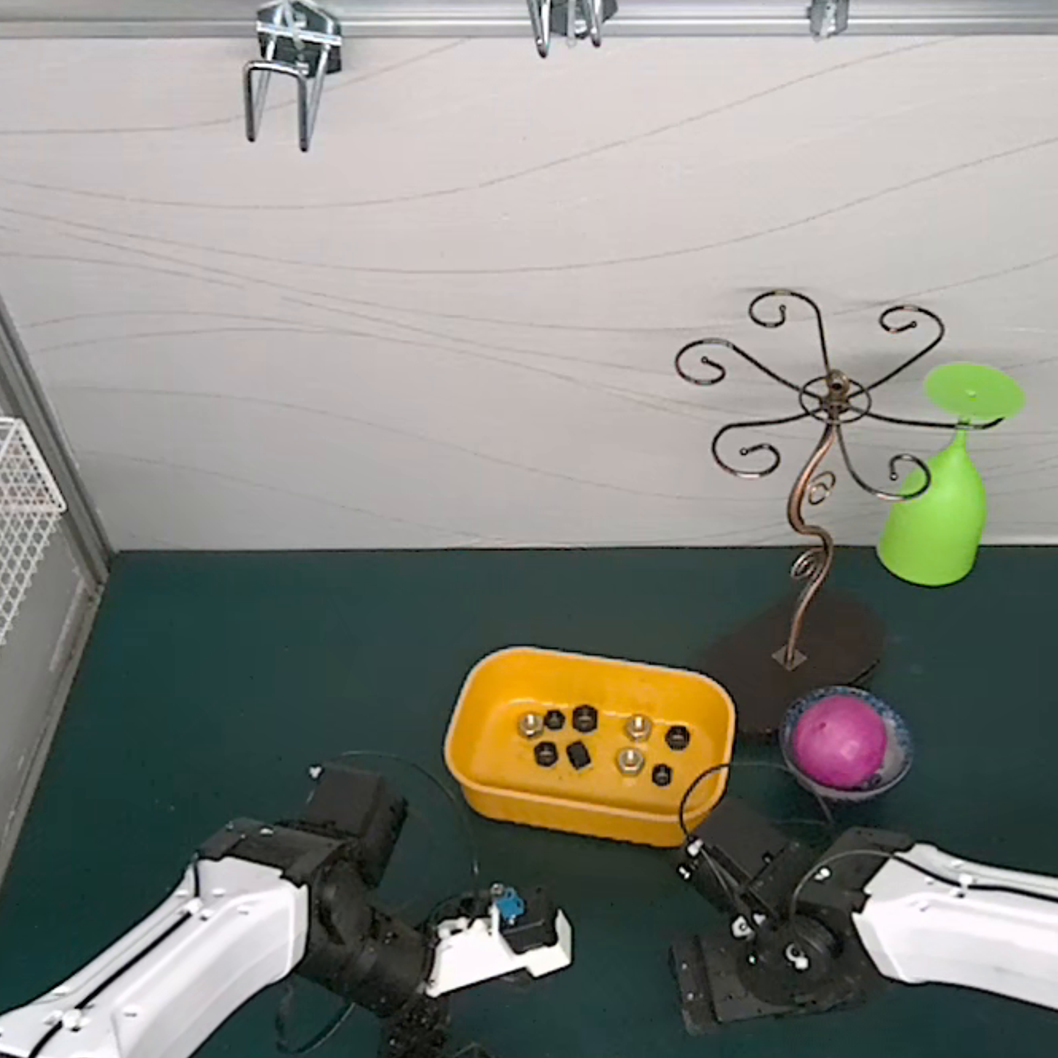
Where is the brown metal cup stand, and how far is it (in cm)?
(837, 404), 90.4 cm
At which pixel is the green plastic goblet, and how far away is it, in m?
(928, 536), 0.957 m
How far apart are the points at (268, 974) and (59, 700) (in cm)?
65.7
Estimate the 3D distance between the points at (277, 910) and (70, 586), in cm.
78.2
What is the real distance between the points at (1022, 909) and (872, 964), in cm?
9.9
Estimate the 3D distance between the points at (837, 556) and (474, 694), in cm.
35.0
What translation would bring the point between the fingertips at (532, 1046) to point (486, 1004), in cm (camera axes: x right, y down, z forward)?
-2.3, -5.2, -8.1
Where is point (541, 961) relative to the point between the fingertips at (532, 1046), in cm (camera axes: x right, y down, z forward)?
1.1, -7.8, -7.7
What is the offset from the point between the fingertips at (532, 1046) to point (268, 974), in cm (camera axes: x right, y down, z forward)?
-12.3, -10.2, -20.0
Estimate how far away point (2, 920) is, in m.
0.966
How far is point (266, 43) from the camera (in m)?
0.796
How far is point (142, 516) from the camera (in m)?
1.219
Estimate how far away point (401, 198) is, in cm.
95.0
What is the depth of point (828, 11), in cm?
79.1
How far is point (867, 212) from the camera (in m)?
0.956
